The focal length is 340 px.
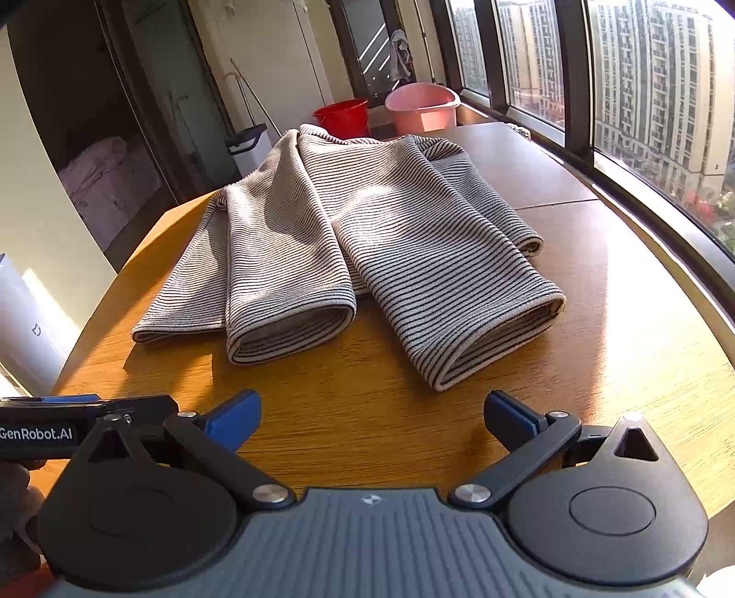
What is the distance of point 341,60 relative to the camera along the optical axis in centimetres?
181.3

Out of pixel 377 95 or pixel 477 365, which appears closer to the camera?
pixel 477 365

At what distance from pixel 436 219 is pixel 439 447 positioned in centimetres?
15.5

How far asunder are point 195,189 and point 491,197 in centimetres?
157.7

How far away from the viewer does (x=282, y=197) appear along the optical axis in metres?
0.319

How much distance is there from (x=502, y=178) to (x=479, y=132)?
6.80 inches

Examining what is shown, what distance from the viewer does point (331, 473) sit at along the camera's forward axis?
0.146 meters

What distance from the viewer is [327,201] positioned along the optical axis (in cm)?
29.3

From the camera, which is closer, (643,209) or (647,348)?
(647,348)

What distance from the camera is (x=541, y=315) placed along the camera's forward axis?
0.161 meters

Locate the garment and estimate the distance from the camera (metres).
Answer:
[345, 239], 0.238 metres

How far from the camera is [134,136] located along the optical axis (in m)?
1.584

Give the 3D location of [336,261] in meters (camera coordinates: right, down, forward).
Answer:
(-0.024, -0.034, 0.223)

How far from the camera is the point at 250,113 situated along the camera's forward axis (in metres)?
1.819

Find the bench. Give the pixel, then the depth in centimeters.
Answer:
(620, 345), 15.1 centimeters

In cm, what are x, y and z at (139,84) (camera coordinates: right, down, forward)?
(-101.7, -99.4, 97.4)

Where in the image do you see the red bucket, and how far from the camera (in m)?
(342, 117), 1.763 m

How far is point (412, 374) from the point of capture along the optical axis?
0.577 feet

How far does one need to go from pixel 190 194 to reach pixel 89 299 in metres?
0.944

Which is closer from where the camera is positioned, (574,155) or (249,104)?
(574,155)
